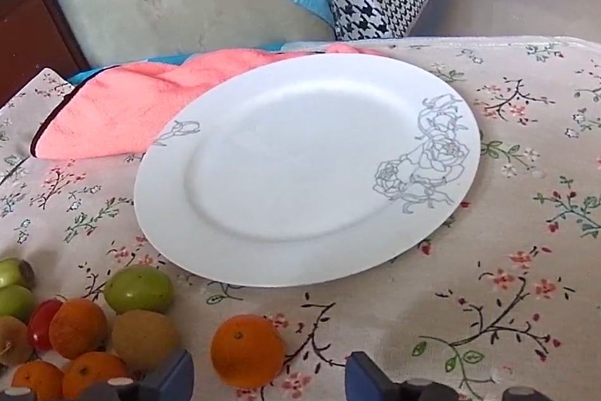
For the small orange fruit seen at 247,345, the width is 3 centimetres.
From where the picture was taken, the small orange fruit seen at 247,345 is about 18 centimetres away.
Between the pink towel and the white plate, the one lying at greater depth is the pink towel.
